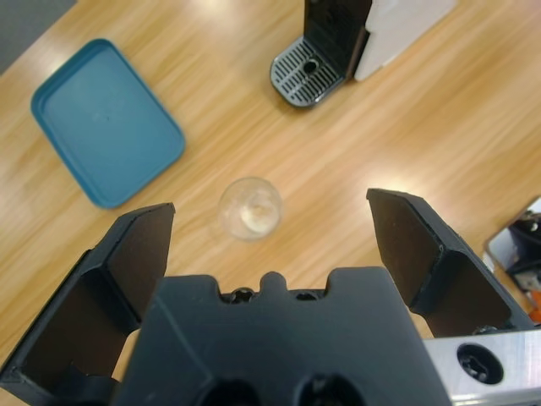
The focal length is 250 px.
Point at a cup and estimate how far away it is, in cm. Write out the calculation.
Location: (250, 209)
Edges: (226, 229), (274, 187)
Apparent size = sqrt((274 - 226)**2 + (229 - 187)**2) = 64 px
Physical size ~ 9.1 cm
Distance = focal length * physical size / apparent size = 250 * 9.1 / 64 = 35.5 cm
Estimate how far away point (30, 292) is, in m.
0.378
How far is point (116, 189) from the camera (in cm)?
37.2
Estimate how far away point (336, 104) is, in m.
0.354
